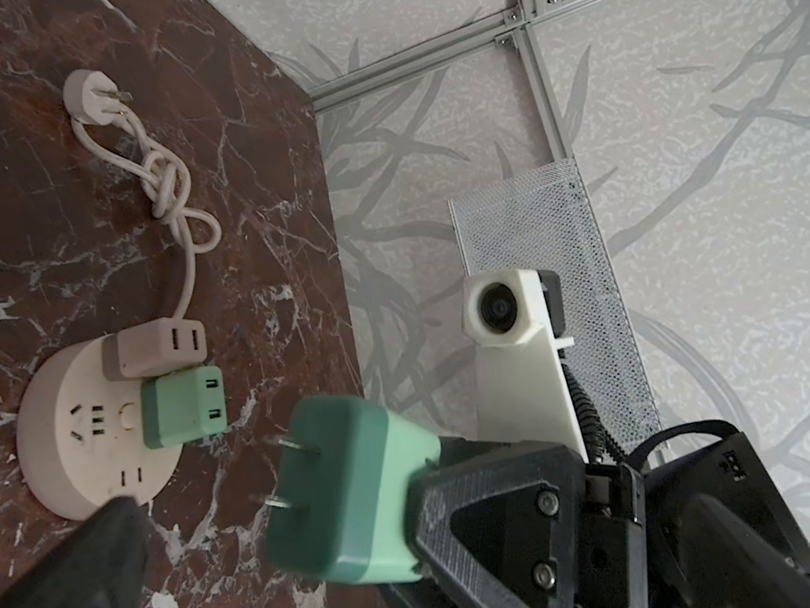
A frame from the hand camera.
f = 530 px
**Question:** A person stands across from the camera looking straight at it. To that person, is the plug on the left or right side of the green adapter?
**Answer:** left

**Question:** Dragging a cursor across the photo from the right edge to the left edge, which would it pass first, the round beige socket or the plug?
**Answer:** the plug

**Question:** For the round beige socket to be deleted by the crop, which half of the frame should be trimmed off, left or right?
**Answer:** left

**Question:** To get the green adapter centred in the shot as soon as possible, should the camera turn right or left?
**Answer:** left

